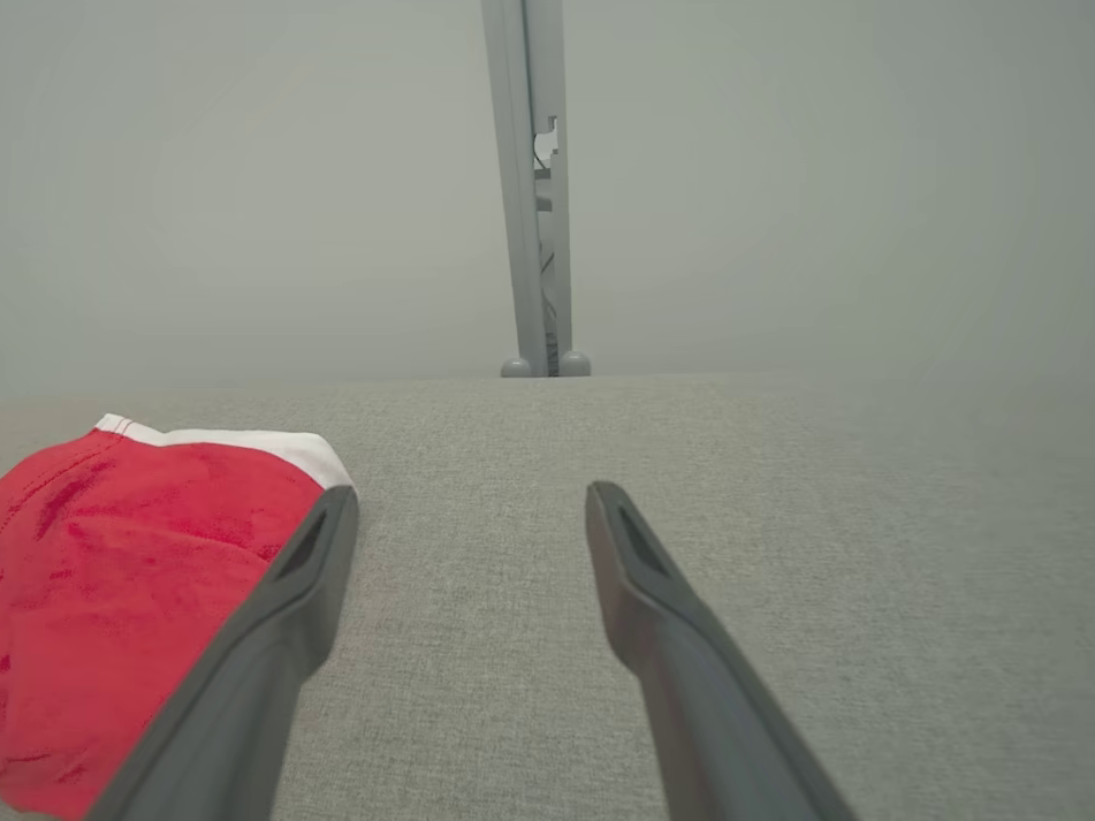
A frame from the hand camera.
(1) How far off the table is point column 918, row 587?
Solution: 0.0cm.
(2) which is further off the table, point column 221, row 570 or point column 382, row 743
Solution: Point column 221, row 570.
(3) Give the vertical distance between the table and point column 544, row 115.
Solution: 14.0cm.
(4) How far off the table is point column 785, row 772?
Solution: 13.4cm.
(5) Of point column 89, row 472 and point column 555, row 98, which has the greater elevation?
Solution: Point column 555, row 98.
